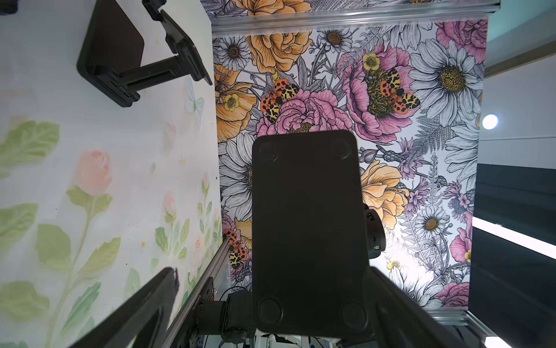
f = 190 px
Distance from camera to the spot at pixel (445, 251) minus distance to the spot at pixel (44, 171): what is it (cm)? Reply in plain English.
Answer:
About 56.3 centimeters further away.
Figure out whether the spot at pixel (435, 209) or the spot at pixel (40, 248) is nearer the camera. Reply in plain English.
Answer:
Pretty sure it's the spot at pixel (40, 248).
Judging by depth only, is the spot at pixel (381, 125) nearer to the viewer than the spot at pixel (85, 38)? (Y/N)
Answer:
N
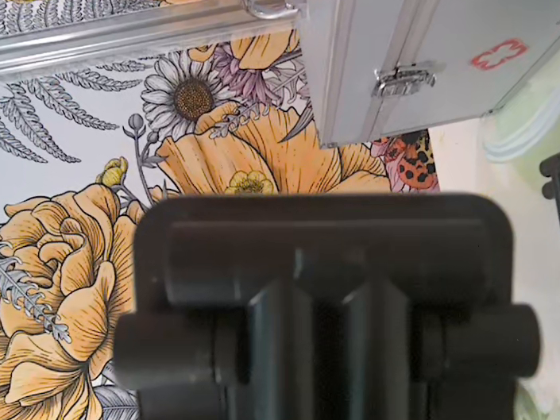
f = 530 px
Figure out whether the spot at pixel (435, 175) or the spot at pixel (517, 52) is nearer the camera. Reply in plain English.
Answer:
Pretty sure it's the spot at pixel (517, 52).
